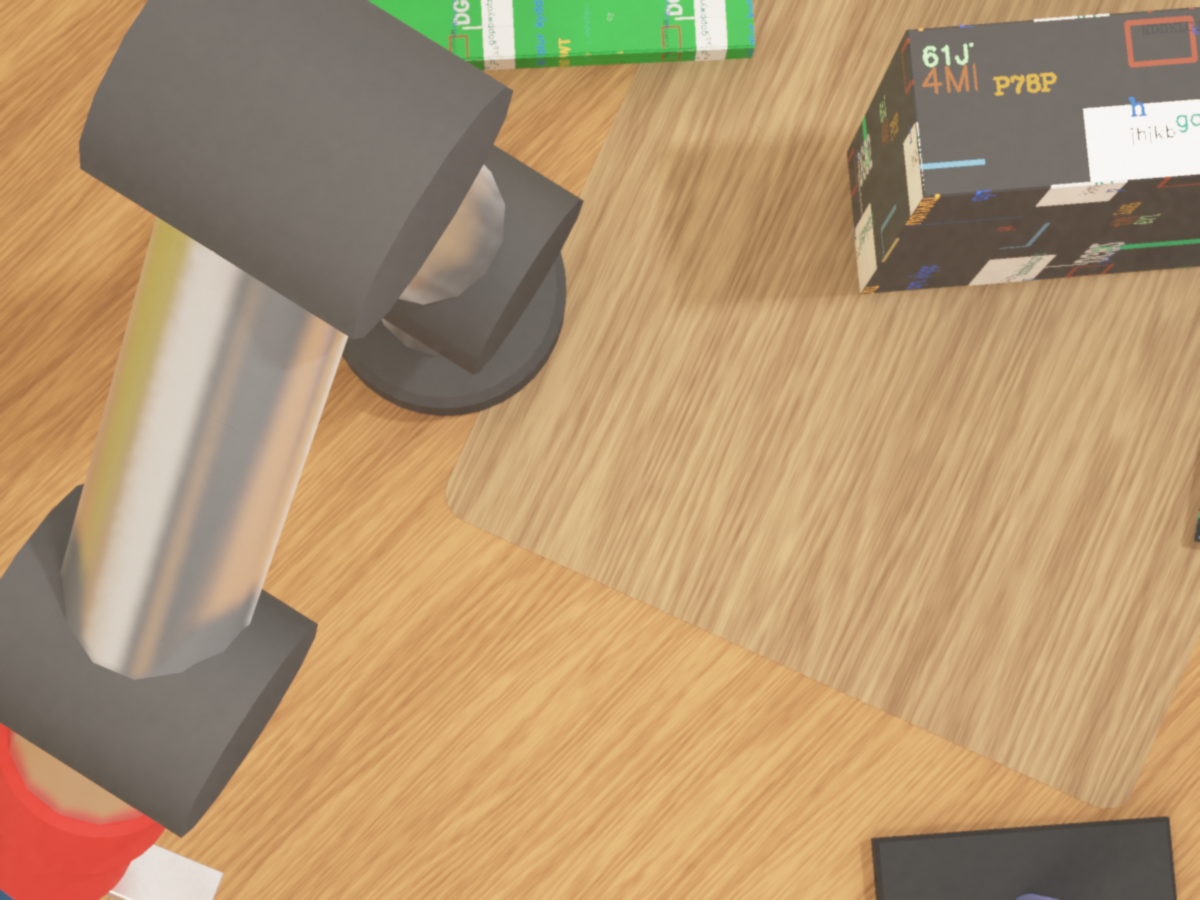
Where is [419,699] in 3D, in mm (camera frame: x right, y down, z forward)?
(-75, 104, 1253)

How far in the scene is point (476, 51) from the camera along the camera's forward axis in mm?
1264

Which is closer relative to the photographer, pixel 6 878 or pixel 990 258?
pixel 6 878

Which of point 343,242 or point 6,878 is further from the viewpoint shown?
point 6,878

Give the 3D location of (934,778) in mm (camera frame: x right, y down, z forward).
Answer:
(140, 137, 1253)

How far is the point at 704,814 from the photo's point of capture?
125.0 centimetres

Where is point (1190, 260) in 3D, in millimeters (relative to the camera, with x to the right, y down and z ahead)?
(248, -80, 1260)

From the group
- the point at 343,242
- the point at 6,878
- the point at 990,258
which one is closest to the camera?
the point at 343,242

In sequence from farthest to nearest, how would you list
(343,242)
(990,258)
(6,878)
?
(990,258) → (6,878) → (343,242)

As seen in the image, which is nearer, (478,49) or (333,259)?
(333,259)

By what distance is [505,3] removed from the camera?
1.27m

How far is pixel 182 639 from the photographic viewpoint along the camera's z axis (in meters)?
0.87

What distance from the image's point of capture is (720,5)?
126.8 cm

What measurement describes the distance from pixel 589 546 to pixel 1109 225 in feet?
0.85

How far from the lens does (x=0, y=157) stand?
4.183 ft

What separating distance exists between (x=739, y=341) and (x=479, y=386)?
117 mm

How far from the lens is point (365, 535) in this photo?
1.26m

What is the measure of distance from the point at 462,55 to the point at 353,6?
1.673ft

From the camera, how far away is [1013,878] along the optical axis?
123.4 cm

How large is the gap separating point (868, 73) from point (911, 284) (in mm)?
97

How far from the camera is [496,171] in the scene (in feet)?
3.56

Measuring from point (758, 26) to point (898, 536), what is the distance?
227 mm

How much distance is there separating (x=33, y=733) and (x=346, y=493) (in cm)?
37.3
